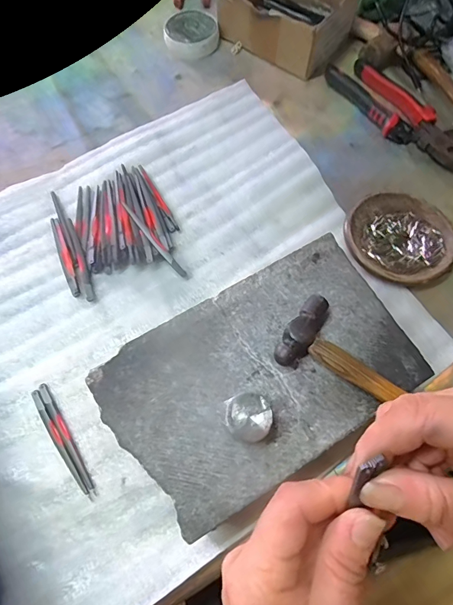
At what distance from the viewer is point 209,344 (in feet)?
1.064

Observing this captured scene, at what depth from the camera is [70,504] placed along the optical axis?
12.91 inches

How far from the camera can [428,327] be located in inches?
15.41

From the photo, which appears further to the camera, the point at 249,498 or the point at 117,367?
the point at 117,367

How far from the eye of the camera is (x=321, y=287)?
1.133 feet

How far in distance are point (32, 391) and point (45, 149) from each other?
0.304 meters

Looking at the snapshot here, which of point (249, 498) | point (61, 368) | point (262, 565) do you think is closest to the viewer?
point (262, 565)

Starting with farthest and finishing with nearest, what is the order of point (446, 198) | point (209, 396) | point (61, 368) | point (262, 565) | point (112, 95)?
point (112, 95)
point (446, 198)
point (61, 368)
point (209, 396)
point (262, 565)

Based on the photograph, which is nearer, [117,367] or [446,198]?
[117,367]

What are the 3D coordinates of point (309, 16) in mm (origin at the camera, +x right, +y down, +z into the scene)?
(122, -419, 576)

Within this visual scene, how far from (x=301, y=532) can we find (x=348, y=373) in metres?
0.147

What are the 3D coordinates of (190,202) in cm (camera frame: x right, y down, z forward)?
(-4.1, -11.5, 45.3)

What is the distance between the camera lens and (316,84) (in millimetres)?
533

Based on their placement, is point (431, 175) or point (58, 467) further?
point (431, 175)

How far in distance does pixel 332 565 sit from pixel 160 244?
31.4 centimetres

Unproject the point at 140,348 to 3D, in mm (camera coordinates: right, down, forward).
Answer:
(-70, 38, 323)

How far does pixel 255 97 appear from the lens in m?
0.523

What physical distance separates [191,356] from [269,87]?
40.6 centimetres

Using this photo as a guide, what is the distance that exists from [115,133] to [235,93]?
0.167 metres

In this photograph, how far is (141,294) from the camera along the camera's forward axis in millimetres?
405

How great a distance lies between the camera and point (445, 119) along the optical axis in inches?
21.05

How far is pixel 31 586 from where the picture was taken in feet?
0.988

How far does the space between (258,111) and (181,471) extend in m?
0.436
